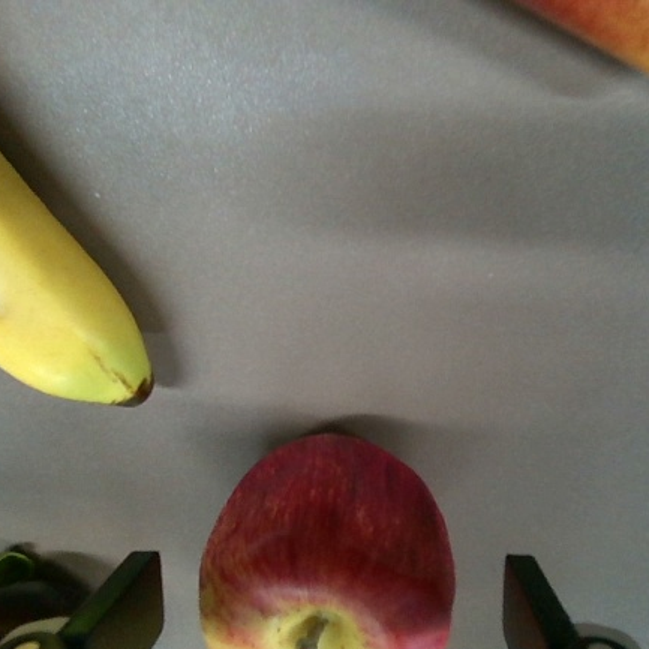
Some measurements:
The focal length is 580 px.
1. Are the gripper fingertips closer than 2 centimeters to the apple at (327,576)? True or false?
false
